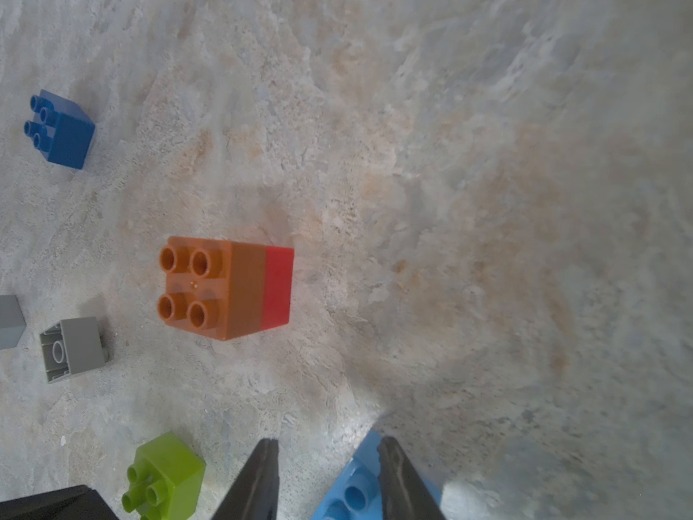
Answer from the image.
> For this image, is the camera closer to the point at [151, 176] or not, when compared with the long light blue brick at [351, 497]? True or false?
false
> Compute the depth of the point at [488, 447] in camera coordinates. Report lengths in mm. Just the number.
103
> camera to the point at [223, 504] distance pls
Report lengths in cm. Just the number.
6
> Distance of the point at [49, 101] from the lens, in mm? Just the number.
191
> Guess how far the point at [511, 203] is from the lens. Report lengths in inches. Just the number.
4
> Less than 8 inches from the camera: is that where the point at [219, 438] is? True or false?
true
